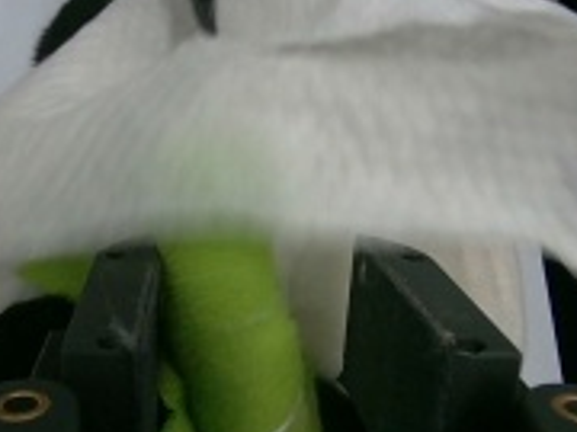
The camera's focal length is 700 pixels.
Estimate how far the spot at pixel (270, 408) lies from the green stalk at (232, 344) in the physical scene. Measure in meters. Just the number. 0.011
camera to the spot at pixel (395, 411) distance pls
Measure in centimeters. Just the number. 8.5
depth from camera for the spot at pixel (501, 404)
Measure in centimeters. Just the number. 7.5
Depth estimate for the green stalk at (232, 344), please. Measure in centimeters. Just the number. 9.2
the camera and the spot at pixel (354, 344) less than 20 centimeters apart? Yes
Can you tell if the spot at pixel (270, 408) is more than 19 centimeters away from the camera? No
